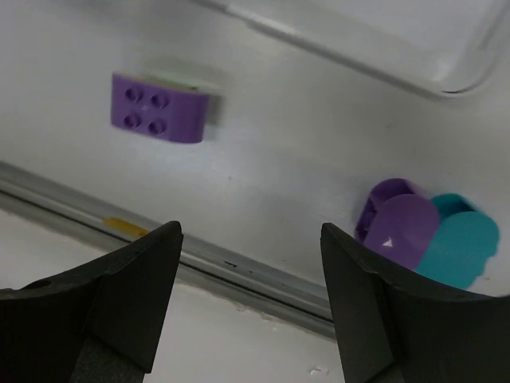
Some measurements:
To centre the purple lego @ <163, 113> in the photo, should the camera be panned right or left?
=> left
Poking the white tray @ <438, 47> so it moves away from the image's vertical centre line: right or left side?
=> left
